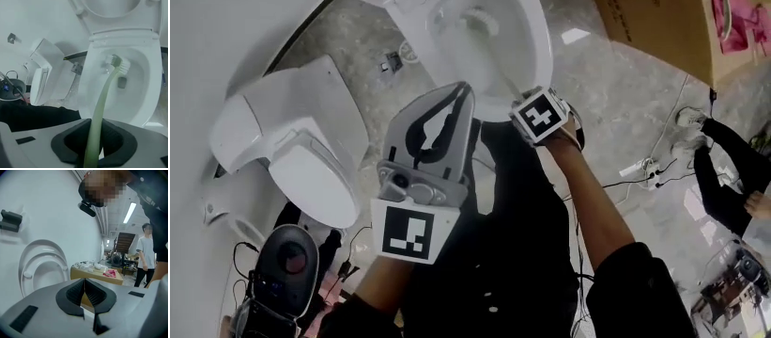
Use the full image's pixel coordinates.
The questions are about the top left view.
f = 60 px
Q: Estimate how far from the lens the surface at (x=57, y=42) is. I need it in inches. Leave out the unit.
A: 31.5
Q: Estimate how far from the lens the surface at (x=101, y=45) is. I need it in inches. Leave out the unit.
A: 13.5
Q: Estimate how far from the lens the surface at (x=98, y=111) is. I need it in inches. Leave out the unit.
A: 3.9
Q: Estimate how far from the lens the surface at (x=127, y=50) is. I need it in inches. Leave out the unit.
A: 10.4
